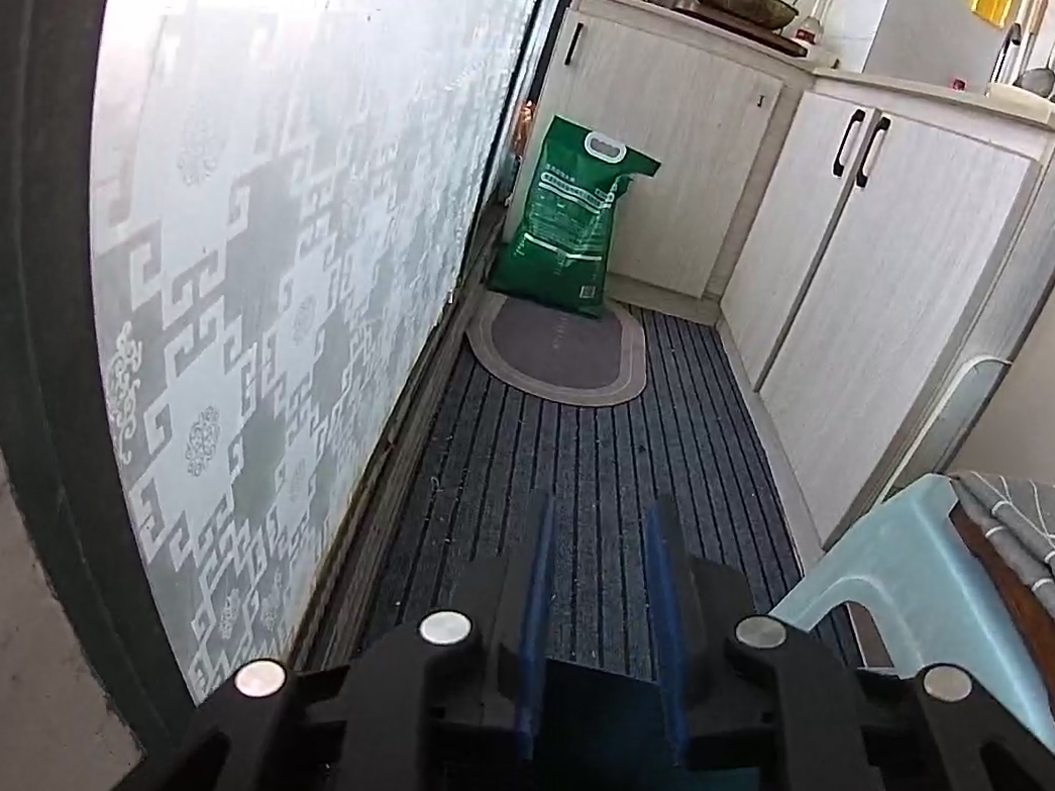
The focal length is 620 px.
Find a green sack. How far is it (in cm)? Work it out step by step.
Pixel: (553, 262)
Edges: (543, 302), (608, 137)
Apparent size = √((608 - 543)² + (302 - 137)²) = 177 px
Real size ≈ 40.7 cm
Distance from the camera = focal length × real size / apparent size = 620 × 40.7 / 177 = 142.6 cm
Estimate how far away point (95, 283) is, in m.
0.115
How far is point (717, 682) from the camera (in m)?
0.072
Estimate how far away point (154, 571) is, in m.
0.172
